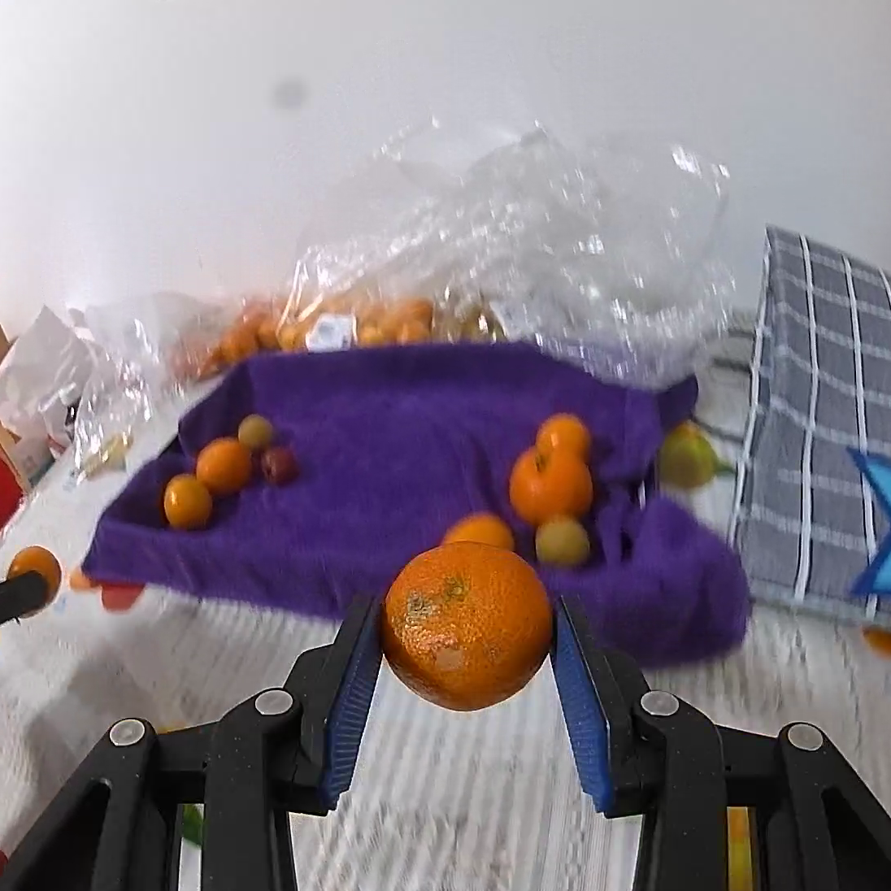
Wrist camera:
between the purple towel and the large orange at x=467, y=610 which is further from camera
Answer: Farther: the purple towel
would the round orange at x=549, y=482 be more than 6 centimetres across
Answer yes or no.
Answer: No.
check: width of the large orange at x=467, y=610 < 2.7 centimetres? Answer yes or no.
Answer: No.
Now find how far the round orange at x=549, y=482 is from the large orange at x=467, y=610. Report lengths in centimetres.
Answer: I get 14.2 centimetres.
Of the small dark red fruit at x=278, y=464 and the round orange at x=549, y=482, which has the smaller depth?
Answer: The round orange is closer to the camera.
